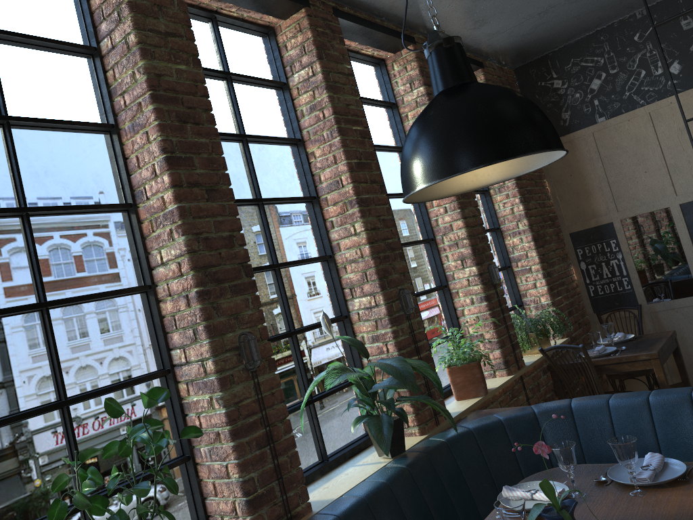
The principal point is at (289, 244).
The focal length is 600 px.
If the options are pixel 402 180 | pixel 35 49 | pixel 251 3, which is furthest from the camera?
pixel 251 3

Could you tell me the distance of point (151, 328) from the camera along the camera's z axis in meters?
2.38

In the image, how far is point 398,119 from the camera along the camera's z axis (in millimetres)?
4328

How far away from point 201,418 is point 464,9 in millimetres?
3359

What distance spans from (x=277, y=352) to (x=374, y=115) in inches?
79.5

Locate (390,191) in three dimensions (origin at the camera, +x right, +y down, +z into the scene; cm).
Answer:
(68, -36, 404)

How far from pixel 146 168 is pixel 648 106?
180 inches

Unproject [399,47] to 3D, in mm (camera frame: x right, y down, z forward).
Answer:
(772, -1396, 4216)

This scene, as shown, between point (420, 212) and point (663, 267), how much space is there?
243 centimetres

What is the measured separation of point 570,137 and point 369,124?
8.12 feet

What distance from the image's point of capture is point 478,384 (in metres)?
3.59

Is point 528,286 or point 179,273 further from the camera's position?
point 528,286

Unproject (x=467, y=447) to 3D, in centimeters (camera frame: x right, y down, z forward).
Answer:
(86, 98, 289)

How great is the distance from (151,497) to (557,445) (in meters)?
1.56

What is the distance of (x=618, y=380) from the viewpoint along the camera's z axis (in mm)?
5385

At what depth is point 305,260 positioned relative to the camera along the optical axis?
3139 mm

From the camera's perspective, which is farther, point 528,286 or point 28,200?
point 528,286

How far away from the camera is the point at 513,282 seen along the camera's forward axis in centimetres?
511

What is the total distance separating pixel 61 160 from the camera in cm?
228

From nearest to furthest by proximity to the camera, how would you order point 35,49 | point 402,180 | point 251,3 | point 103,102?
point 402,180
point 35,49
point 103,102
point 251,3

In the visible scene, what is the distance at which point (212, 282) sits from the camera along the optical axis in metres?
2.29

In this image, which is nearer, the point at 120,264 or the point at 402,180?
the point at 402,180

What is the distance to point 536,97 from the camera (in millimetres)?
5654
